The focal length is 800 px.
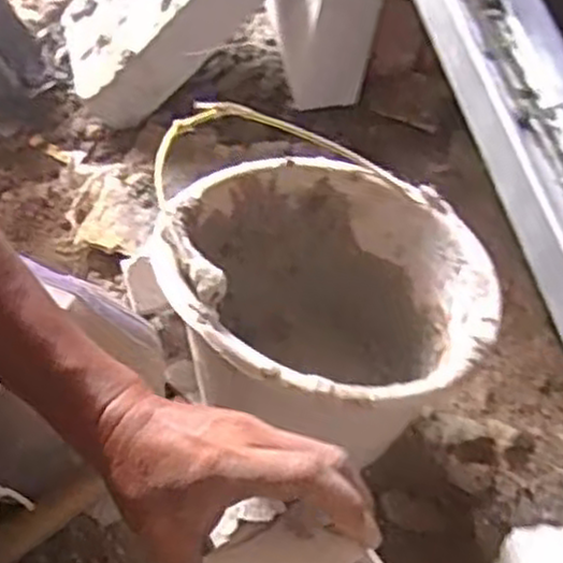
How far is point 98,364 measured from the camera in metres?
0.422

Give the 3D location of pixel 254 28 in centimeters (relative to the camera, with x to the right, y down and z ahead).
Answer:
(-3.6, -31.8, 104.3)

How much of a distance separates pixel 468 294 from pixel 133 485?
0.361 metres

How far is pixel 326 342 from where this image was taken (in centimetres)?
81.4

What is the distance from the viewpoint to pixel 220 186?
2.289 ft

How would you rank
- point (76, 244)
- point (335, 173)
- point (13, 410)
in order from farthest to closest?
point (76, 244), point (335, 173), point (13, 410)

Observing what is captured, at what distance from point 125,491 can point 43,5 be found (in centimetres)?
85.6

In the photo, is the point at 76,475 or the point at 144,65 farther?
the point at 144,65

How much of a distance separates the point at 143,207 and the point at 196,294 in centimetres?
32.2

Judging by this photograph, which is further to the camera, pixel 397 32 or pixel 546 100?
pixel 397 32

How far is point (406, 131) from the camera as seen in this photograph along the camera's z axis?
961 mm

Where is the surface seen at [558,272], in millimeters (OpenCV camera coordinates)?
(156, -4, 470)

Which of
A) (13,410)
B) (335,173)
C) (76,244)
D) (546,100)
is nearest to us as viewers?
(546,100)

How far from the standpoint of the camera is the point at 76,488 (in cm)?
67.0

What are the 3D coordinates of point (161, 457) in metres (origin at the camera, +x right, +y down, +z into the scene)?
(-0.059, 0.087, 0.389)

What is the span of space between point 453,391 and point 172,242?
340mm

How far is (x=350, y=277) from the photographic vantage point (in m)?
0.774

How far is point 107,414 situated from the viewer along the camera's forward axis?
40.8 cm

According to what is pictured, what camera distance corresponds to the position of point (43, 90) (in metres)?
0.958

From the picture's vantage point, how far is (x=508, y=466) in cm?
75.4

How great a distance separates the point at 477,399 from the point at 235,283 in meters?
0.265

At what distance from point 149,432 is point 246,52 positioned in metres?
0.702

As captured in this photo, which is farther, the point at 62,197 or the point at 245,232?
the point at 62,197
